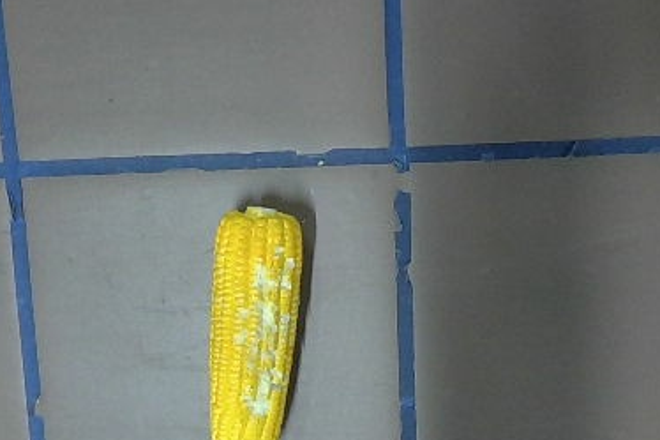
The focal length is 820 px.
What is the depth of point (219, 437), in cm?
48.1
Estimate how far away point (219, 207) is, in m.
0.50
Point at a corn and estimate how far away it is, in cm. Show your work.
Position in the image: (255, 304)
Endpoints: (210, 354), (291, 359)
Span in pixels = sqrt((291 - 210)**2 + (359 - 354)**2) = 81 px
Physical span ~ 4.7 cm
Distance = focal length * physical span / span in pixels = 820 * 4.7 / 81 = 47.6 cm
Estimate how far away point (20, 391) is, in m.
0.52
